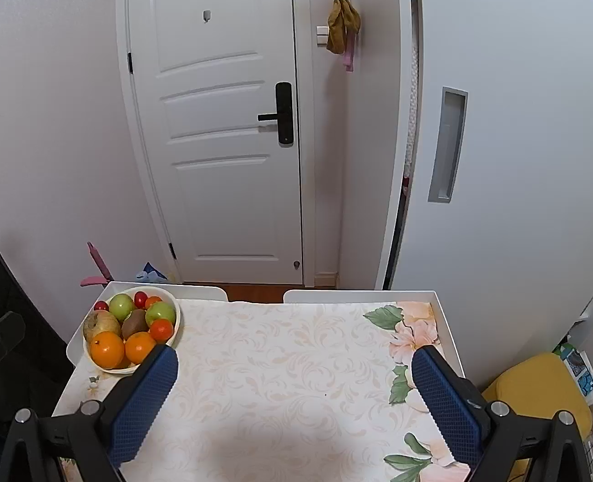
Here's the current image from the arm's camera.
| camera depth of the point at 501,293 | 54.8 cm |
| the point at 303,75 range from camera | 99.2 cm |
| the point at 290,426 distance to camera | 29.7 cm |
| the point at 127,473 distance from viewpoint | 21.6 cm |
